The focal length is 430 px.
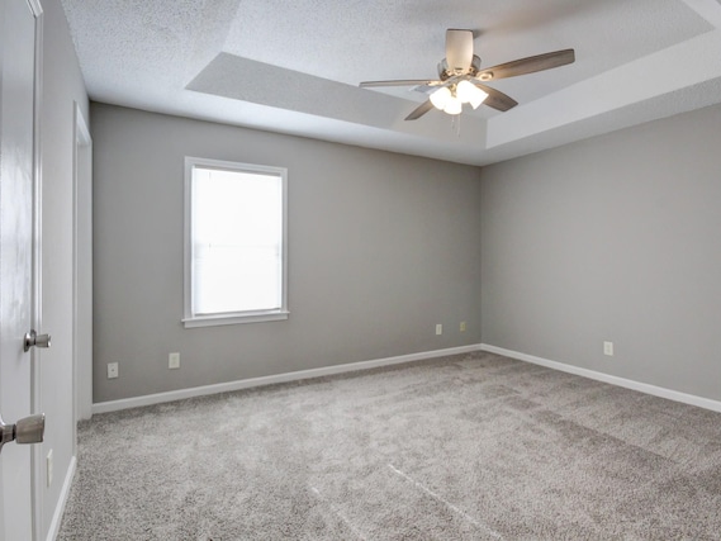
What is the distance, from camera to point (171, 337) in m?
3.60

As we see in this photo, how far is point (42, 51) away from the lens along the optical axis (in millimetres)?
1656

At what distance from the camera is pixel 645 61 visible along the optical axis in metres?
3.15

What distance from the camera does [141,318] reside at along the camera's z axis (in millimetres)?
3487

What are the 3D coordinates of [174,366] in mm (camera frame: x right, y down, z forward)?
(-1548, 802, 3605)

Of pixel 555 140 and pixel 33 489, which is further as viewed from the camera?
pixel 555 140

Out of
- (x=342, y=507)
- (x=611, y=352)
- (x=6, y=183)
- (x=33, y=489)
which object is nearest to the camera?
(x=6, y=183)

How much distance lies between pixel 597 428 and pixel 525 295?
2.11 meters

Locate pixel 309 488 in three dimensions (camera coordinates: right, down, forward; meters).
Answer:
(-0.26, 1.14, 2.25)

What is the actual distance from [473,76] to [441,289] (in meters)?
2.95

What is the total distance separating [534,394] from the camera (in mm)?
3713

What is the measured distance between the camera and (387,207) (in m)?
4.72

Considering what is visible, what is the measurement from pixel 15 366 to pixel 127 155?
265 cm

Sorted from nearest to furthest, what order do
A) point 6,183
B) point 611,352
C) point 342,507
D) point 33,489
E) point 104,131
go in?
point 6,183, point 33,489, point 342,507, point 104,131, point 611,352

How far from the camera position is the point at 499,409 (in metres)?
3.35

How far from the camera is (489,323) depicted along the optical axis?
5.39 m

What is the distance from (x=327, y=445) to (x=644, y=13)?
330cm

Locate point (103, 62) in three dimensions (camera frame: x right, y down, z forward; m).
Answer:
(-1.59, -1.28, 2.68)

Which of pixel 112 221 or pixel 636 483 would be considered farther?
pixel 112 221

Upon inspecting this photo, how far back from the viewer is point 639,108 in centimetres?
339

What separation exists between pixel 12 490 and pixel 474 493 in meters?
1.92

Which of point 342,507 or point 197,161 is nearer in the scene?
point 342,507

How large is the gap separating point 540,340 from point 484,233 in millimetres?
1492
